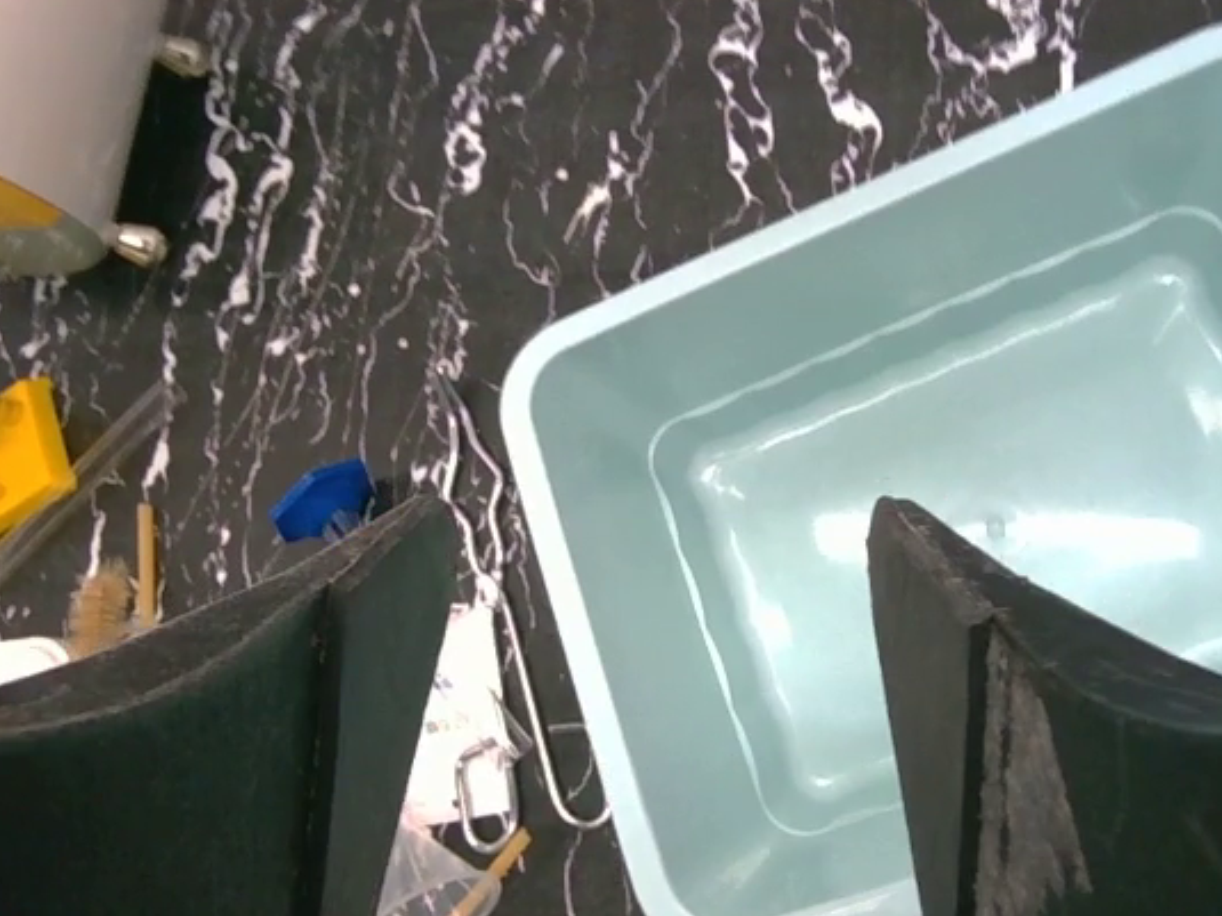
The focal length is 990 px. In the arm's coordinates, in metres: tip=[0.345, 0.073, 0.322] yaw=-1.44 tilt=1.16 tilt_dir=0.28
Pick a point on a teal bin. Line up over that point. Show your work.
Teal bin: at (1131, 334)
Going straight down, the gripper lands at: (902, 614)
Offset right in the picture ≈ 0.106 m
Offset up in the picture ≈ 0.117 m
Picture right, in the arm's axes = (cos(yaw), sin(yaw)) = (cos(-1.44), sin(-1.44)) = (0.130, -0.991)
Picture up, in the arm's axes = (-sin(yaw), cos(yaw)) = (0.991, 0.130)
Move = offset right × picture right + offset up × picture up = 0.106 × (0.130, -0.991) + 0.117 × (0.991, 0.130) = (0.130, -0.090) m
Goal = tip + move = (0.345, 0.073) + (0.130, -0.090) = (0.475, -0.017) m
Length of the move = √(0.130² + (-0.090)²) = 0.158 m
Lined up before moving (within 0.02 m)? 0.158 ≥ 0.02, so no
